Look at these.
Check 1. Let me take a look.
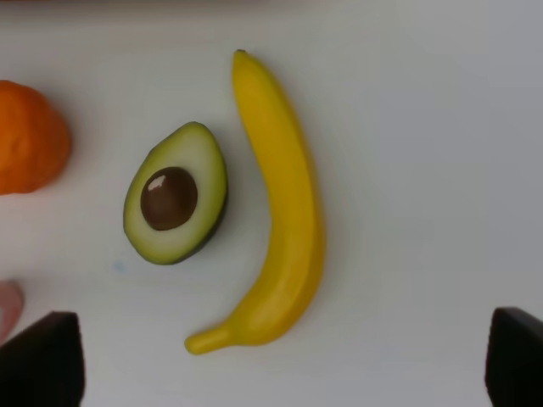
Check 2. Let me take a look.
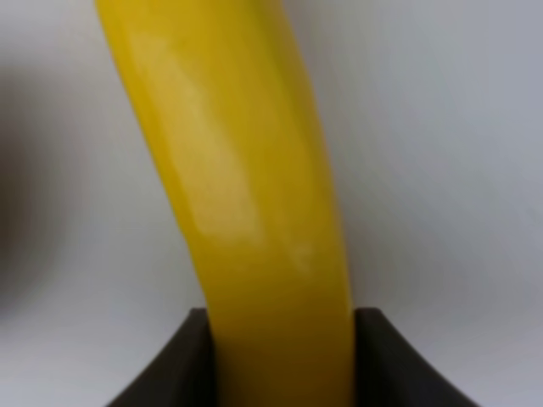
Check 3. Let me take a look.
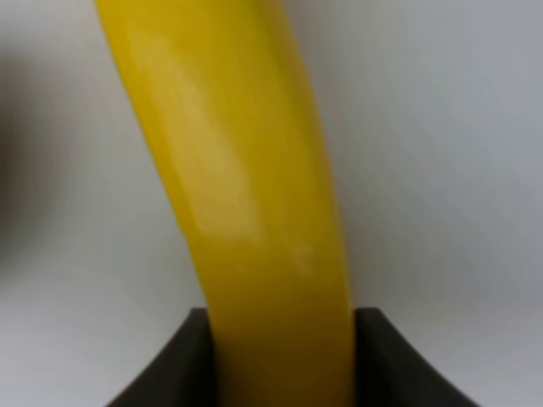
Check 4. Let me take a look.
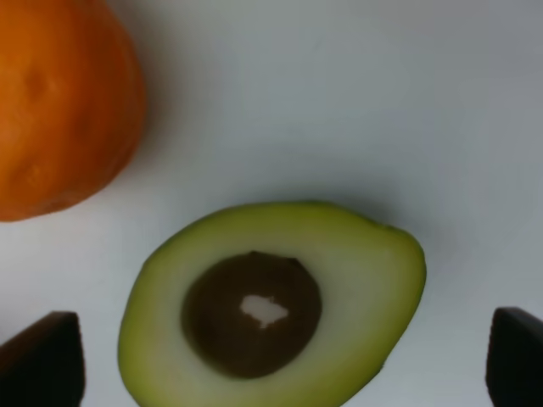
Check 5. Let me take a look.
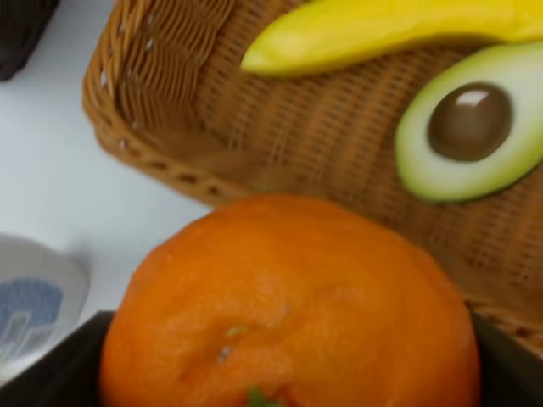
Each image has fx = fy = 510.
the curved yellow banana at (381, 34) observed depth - 9.8 inches
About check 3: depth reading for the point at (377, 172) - 5.2 inches
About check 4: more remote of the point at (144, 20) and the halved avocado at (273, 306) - the point at (144, 20)
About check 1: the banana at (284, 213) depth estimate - 11.9 inches
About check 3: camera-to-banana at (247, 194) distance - 3.4 inches
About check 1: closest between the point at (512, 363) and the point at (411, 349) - the point at (512, 363)
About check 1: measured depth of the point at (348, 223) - 13.2 inches
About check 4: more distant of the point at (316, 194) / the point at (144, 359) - the point at (316, 194)
